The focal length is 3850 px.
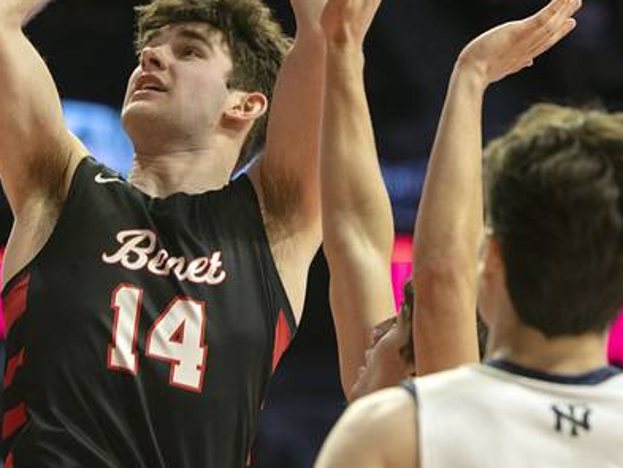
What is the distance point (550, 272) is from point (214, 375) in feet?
7.18

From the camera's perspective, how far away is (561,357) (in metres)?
5.05

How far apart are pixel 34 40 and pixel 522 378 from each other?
78.3ft

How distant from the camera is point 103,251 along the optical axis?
7175mm

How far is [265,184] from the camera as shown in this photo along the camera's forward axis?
7.69 m

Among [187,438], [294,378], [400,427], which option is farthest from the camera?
[294,378]

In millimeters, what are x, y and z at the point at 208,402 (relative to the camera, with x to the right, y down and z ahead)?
(-189, 307, 7039)

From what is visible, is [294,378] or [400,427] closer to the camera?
[400,427]

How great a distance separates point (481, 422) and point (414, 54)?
27.2 metres

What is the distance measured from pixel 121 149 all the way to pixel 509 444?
2167 centimetres

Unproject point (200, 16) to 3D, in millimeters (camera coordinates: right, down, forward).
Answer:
(-226, -443, 7848)

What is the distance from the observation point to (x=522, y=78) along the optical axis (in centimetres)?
3045

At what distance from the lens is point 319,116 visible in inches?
302

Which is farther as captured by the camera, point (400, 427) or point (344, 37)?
point (344, 37)

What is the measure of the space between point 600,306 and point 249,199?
2.65 m

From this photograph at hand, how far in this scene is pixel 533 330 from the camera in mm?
5048

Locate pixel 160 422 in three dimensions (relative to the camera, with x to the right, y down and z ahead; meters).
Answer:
(-0.27, 0.34, 6.93)

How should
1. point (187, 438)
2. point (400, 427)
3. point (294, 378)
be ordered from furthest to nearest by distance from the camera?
1. point (294, 378)
2. point (187, 438)
3. point (400, 427)

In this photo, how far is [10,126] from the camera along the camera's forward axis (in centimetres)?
730

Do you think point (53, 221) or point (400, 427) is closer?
point (400, 427)

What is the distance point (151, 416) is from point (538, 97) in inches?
881

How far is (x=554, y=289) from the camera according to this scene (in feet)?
16.3

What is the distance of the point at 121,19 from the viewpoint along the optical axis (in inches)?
1207
